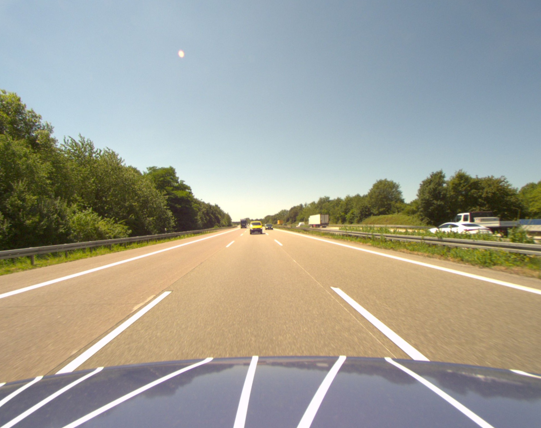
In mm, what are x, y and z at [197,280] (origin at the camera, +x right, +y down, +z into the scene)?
(-2210, 1994, 7535)

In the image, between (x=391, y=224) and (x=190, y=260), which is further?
(x=391, y=224)

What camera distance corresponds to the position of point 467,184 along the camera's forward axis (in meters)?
54.7

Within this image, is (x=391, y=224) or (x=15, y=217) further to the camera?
(x=391, y=224)

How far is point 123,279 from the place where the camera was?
785cm

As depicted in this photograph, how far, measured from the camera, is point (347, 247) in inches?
651

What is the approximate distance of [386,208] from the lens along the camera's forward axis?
240 feet

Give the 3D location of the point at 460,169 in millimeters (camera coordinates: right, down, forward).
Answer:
(38192, -8861, 55509)

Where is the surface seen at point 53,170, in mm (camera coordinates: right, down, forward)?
(-20563, -4090, 23365)

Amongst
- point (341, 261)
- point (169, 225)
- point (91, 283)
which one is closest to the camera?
point (91, 283)

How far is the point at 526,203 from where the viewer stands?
51.7 metres

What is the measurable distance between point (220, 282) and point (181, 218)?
1754 inches

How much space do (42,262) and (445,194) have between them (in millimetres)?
64020

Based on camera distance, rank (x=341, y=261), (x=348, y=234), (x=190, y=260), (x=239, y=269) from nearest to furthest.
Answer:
(x=239, y=269) → (x=341, y=261) → (x=190, y=260) → (x=348, y=234)

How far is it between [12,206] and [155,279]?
569 inches

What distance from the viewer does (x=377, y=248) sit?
1556 centimetres

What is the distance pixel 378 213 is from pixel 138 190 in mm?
62997

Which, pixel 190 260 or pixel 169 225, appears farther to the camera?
pixel 169 225

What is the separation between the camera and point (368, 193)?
253ft

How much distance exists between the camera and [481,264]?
858 cm

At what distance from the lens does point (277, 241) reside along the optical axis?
22164 millimetres

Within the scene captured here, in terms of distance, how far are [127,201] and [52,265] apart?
61.9 ft

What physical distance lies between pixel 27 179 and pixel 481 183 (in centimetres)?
7032
